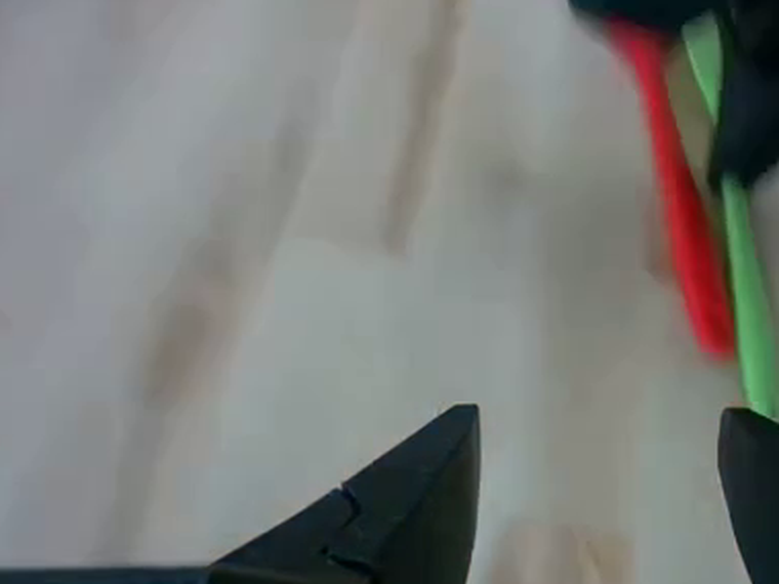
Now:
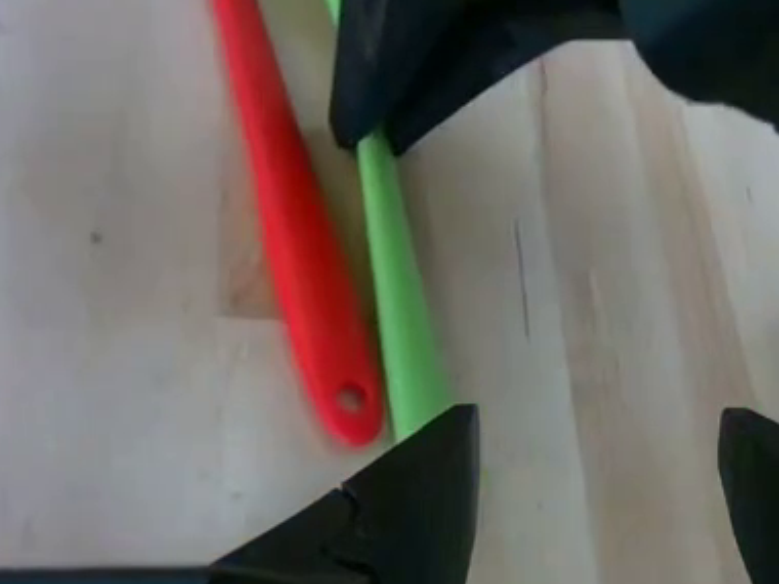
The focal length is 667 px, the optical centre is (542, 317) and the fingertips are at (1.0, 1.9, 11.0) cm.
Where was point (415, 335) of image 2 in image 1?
[754, 296]
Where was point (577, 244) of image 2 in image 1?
out of view
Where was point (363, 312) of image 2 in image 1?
[723, 282]
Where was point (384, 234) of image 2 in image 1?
[737, 238]
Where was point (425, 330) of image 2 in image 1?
[764, 298]
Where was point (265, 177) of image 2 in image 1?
[667, 197]
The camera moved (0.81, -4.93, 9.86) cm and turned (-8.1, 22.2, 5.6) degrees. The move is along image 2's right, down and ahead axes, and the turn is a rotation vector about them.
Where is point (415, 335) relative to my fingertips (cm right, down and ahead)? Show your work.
Match in image 1: (754, 296)
Lens distortion: small
Corrected for the turn = (754, 296) rotated by (8.1, -22.2, -5.6) degrees = (482, 195)
Shift in y = 195 - 335 = -140 px
Pixels from centre = 195 - 317 = -122 px
Depth = (focal length * move down - pixels from centre * move ahead) / shift = (667 * (-4.93) - (-122) * 9.86) / (-140) = (-3288.31 - (-1202.92)) / (-140) = -2085.39 / (-140) = 14.9 cm
Right of the camera = (x - centre x) * depth / focal length = (415 - 542) * 14.9 / 667 = -2.8 cm
Down from the camera = (y - centre y) * depth / focal length = (335 - 317) * 14.9 / 667 = 0.4 cm
Offset = (right, down, depth) - fingertips = (-2.8, 0.4, 14.9) - (1.0, 1.9, 11.0) = (-3.8, -1.5, 3.9) cm
Would the fingertips close on that exact spot? no
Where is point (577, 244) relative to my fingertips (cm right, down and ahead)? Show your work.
Match in image 1: out of view, so can't triangulate
Estimated depth ~ 20.1 cm
Right of the camera = (x - centre x) * depth / focal length = (577 - 542) * 20.1 / 667 = 1.1 cm
Down from the camera = (y - centre y) * depth / focal length = (244 - 317) * 20.1 / 667 = -2.2 cm
Offset = (right, down, depth) - fingertips = (1.1, -2.2, 20.1) - (1.0, 1.9, 11.0) = (0.1, -4.1, 9.1) cm
Would the fingertips close on that exact spot? no
